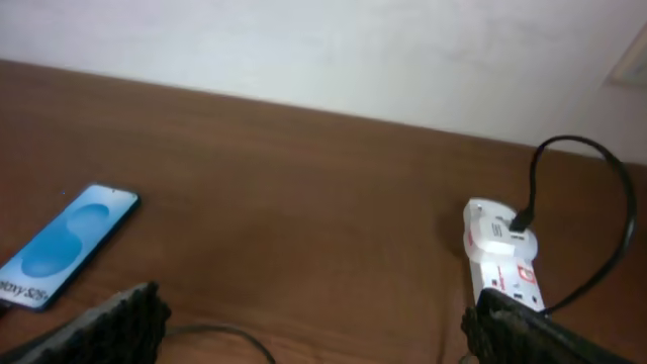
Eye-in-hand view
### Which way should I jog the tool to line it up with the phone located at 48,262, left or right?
Left

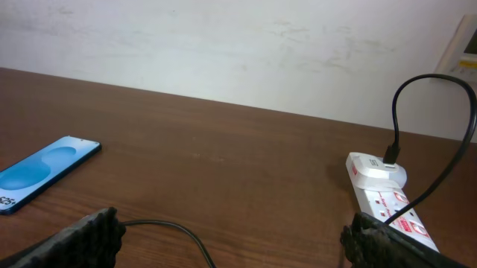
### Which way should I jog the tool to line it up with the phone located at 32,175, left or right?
Left

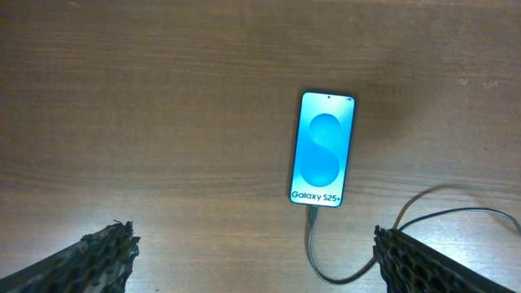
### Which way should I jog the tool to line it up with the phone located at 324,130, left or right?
Right

